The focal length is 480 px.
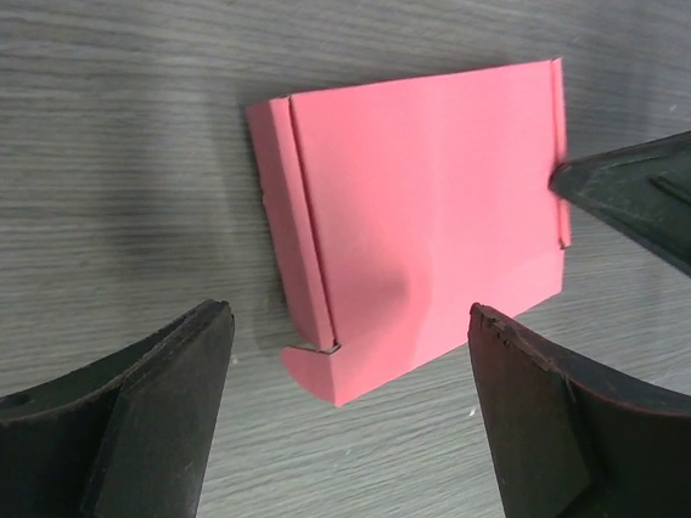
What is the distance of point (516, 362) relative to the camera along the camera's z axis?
0.104 metres

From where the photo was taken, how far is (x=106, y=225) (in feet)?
0.489

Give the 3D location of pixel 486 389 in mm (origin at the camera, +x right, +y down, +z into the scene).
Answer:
(38, 36, 129)

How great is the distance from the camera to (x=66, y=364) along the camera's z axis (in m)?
0.151

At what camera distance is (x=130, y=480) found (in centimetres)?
8.5

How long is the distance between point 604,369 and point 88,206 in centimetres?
14.5

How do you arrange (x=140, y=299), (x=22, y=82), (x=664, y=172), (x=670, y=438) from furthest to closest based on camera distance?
(x=664, y=172)
(x=140, y=299)
(x=22, y=82)
(x=670, y=438)

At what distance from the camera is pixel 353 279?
0.156m

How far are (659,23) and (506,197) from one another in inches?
6.48

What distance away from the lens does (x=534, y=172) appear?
0.634ft

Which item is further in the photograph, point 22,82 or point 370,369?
point 370,369

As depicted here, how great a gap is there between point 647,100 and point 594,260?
0.311ft

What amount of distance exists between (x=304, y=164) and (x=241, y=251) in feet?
0.151

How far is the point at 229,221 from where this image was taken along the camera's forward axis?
0.546 feet

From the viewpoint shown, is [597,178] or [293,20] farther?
[597,178]

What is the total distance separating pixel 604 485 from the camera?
6.9 centimetres

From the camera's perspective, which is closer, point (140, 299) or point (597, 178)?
point (140, 299)

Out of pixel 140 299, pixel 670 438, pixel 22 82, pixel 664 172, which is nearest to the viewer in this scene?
pixel 670 438

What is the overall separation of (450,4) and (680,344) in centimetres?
28.0

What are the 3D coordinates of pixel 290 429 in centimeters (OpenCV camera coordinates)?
(-2.2, 6.8, 19.1)

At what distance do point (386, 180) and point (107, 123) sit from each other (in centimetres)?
8.7

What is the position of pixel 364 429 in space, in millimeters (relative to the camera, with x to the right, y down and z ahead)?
(8, 75, 208)

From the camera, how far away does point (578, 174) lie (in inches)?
7.54
